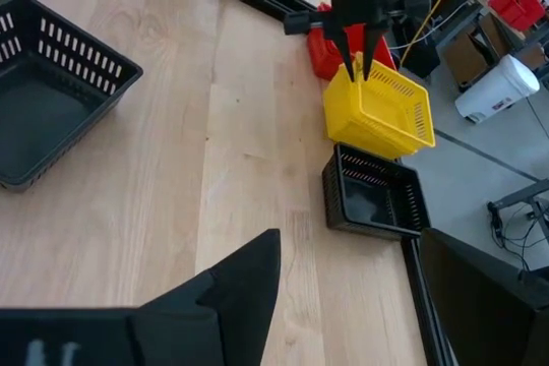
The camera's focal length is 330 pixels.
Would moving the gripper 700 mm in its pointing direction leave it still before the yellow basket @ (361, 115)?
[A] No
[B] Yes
A
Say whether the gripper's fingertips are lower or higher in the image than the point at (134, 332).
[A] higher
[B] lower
A
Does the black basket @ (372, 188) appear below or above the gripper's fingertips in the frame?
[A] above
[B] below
A
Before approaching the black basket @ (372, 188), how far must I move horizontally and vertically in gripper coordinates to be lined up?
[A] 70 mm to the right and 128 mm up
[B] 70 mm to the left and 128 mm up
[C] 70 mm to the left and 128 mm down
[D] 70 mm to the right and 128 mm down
D
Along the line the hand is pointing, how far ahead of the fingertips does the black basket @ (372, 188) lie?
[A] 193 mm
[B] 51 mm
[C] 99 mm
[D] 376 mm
D
